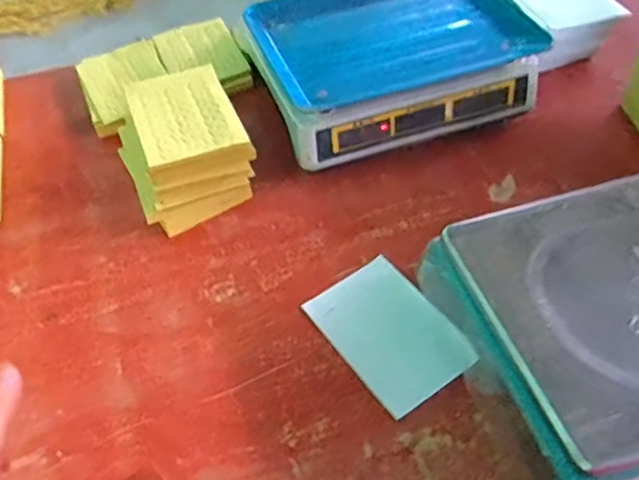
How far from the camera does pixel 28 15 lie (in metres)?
2.257

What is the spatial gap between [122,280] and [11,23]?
216.6 cm

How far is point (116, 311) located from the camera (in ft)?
1.973

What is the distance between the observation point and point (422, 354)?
572 millimetres

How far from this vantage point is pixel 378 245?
0.655 meters

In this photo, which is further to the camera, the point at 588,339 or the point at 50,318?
the point at 50,318

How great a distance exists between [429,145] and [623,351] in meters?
0.357

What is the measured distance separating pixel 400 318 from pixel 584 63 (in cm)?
53.7

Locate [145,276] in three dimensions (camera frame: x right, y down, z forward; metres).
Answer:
(-0.198, 0.041, 0.627)

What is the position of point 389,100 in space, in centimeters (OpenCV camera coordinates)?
(7.8, -16.2, 67.5)

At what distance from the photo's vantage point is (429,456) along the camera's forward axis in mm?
523

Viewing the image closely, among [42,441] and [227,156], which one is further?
[227,156]

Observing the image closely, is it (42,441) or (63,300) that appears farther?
(63,300)

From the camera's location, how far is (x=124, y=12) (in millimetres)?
2384

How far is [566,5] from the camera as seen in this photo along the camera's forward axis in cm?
87.6

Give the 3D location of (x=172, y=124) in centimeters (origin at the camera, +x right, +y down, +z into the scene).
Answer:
(-17.2, -13.4, 64.3)

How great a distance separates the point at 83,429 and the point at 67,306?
0.144 meters

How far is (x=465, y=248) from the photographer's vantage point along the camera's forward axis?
0.524m

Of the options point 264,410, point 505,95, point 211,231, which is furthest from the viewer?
point 505,95

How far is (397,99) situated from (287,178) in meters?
0.164

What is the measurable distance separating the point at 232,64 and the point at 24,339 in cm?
47.6

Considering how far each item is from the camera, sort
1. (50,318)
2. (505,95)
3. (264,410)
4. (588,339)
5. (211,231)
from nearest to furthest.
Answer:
(588,339) < (264,410) < (50,318) < (211,231) < (505,95)

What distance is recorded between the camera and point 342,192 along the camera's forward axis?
0.718m
